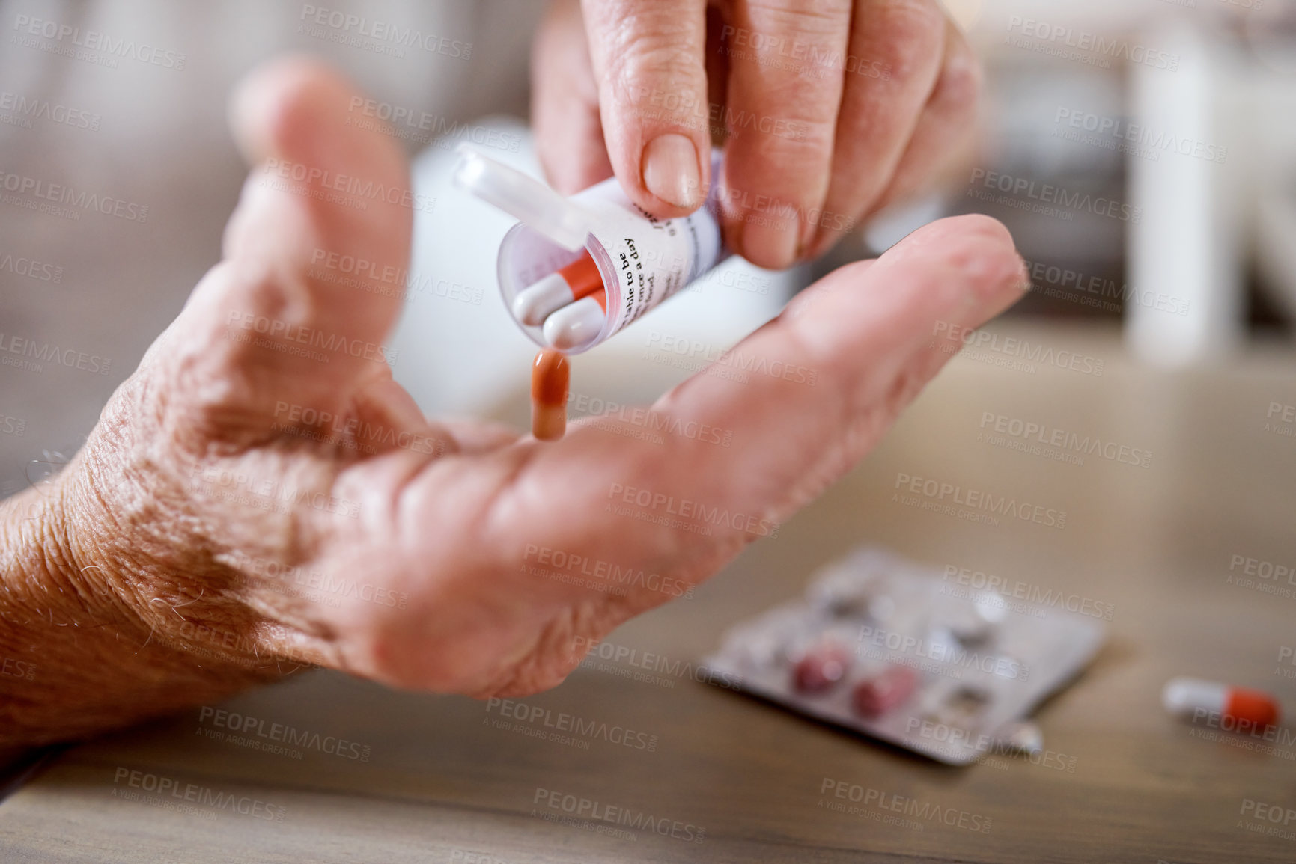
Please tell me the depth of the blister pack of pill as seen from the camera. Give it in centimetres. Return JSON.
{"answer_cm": 26.3}

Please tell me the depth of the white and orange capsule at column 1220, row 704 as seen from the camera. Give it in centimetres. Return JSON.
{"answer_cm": 24.5}

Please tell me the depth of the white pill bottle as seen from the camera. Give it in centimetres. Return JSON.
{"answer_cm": 21.8}

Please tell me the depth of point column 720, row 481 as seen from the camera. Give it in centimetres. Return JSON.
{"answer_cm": 17.5}

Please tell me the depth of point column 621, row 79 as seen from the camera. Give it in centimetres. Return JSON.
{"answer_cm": 24.0}

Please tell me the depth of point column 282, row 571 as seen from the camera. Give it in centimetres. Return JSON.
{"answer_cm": 18.7}

